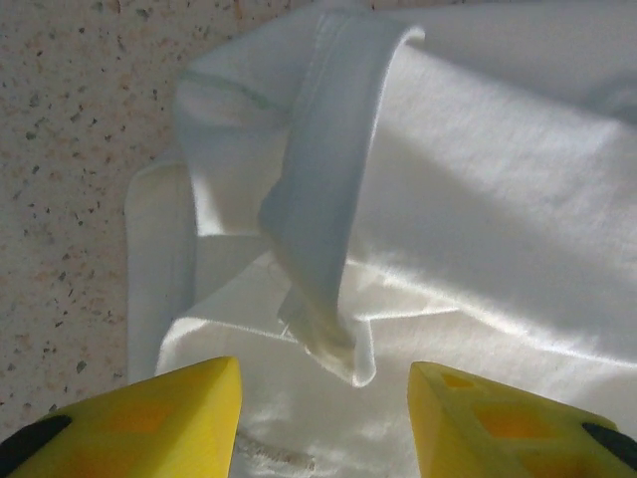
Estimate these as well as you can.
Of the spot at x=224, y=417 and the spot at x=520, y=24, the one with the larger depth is the spot at x=520, y=24.
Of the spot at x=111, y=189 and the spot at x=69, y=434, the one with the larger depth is the spot at x=111, y=189.
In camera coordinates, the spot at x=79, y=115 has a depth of 130 mm.
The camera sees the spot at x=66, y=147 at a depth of 130 mm.
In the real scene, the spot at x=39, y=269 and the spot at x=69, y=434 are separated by 97 mm, point to point.
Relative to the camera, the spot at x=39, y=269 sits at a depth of 133 mm.
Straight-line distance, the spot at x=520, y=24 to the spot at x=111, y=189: 156 mm.
